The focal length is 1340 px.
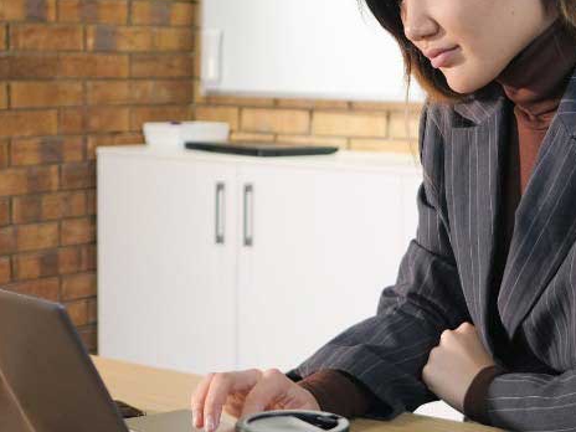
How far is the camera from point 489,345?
66.8 inches

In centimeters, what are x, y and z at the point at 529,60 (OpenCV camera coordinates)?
(30, -19, 165)

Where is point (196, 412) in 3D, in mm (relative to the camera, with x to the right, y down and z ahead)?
(-93, 203, 1399)

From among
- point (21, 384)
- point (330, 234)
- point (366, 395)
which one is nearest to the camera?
point (21, 384)

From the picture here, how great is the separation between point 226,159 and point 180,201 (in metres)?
0.21

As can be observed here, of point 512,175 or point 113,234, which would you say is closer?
point 512,175

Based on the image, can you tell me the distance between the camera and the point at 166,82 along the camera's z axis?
4533mm

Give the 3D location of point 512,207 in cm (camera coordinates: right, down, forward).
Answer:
(29, -1, 172)

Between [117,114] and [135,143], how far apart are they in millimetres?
138

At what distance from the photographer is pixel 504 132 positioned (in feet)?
5.71

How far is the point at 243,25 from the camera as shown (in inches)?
168

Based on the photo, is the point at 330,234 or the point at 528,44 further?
the point at 330,234

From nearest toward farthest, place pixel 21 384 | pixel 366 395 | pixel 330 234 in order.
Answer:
1. pixel 21 384
2. pixel 366 395
3. pixel 330 234

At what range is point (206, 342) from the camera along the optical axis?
404 centimetres

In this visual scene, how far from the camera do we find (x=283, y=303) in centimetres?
385

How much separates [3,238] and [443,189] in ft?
8.10

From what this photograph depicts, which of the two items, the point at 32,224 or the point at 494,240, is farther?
the point at 32,224

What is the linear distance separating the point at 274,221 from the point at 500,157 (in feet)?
7.05

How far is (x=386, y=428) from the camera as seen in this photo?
1.49 metres

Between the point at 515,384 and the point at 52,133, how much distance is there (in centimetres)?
287

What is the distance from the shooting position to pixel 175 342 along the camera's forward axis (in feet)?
13.5

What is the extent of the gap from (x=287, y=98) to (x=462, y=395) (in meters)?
2.90

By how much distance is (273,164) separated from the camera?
383 centimetres
